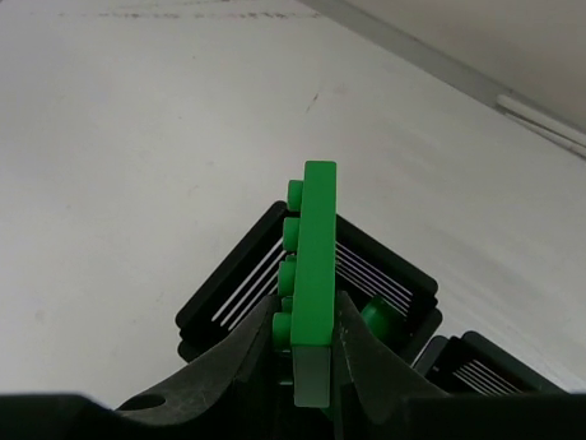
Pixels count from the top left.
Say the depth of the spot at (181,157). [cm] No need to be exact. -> 37 cm
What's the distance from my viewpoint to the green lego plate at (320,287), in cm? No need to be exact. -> 12 cm
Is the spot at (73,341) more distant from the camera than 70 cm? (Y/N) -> N
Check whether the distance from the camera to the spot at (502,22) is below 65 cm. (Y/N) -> Y
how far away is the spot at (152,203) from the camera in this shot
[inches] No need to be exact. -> 14 in
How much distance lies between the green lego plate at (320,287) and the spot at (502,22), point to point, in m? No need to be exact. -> 0.28 m
